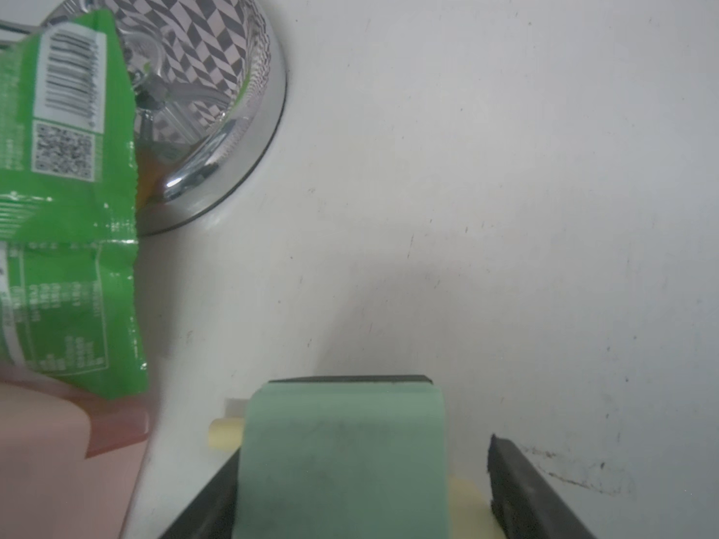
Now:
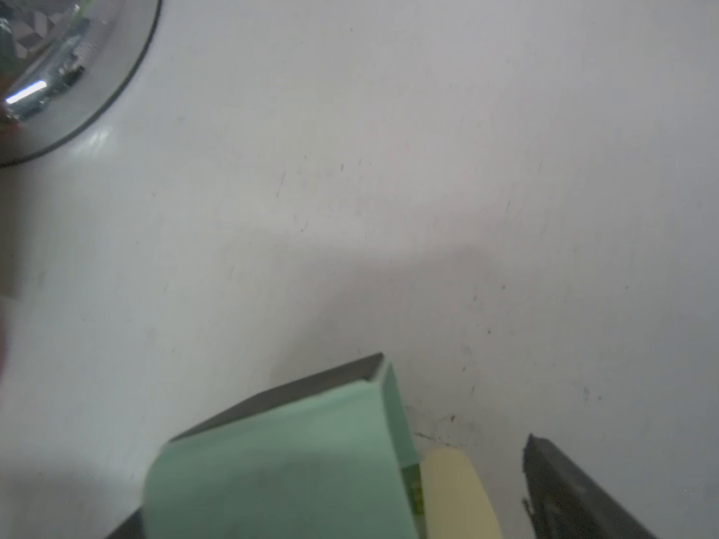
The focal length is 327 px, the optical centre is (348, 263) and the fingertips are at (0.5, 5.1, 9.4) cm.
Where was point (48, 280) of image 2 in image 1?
[194, 339]
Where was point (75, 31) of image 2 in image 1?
[221, 132]
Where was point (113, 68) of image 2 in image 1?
[244, 158]
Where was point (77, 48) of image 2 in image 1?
[222, 143]
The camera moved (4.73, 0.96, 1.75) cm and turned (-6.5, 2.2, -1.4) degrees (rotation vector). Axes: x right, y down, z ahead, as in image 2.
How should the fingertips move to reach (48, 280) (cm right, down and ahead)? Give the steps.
Same point in image 1: (194, 339)
Lens distortion: small
Without the rotation = (194, 339) rotated by (6.5, -2.2, 1.4) degrees = (180, 298)
Disparity in x = 180 − 48 = 132 px
Pixels from centre = 180 − 348 = -168 px
Depth = (focal length × move right − pixels from centre × move ahead) / disparity = (327 × 4.73 − (-168) × 1.75) / 132 = (1546.71 − (-294)) / 132 = 1840.71 / 132 = 13.9 cm
Right of the camera = (x − centre x) × depth / focal length = (48 − 348) × 13.9 / 327 = -12.8 cm
Down from the camera = (y − centre y) × depth / focal length = (280 − 263) × 13.9 / 327 = 0.7 cm
From the fingertips = (right, down, depth) − fingertips = (-12.8, 0.7, 13.9) − (0.5, 5.1, 9.4) = (-13.3, -4.4, 4.5) cm
Between the fingers? no
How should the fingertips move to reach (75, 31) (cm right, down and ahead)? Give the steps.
Same point in image 1: (221, 132)
Lens distortion: small
Without the rotation = (221, 132) rotated by (6.5, -2.2, 1.4) degrees = (203, 81)
Disparity in x = 203 − 75 = 128 px
Pixels from centre = 203 − 348 = -145 px
Depth = (focal length × move right − pixels from centre × move ahead) / disparity = (327 × 4.73 − (-145) × 1.75) / 128 = (1546.71 − (-253.75)) / 128 = 1800.46 / 128 = 14.1 cm
Right of the camera ≈ -11.8 cm
Down from the camera ≈ -9.4 cm
From the fingertips = (right, down, depth) − fingertips = (-11.8, -9.4, 14.1) − (0.5, 5.1, 9.4) = (-12.3, -14.5, 4.7) cm
Between the fingers? no
